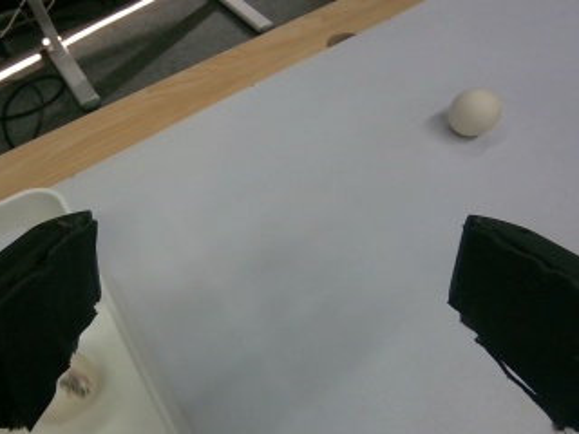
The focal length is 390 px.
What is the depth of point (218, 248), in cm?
30.0
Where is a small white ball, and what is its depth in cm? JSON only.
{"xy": [474, 111], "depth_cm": 32.3}
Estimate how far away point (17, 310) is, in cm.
6.3
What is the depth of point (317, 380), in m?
0.243
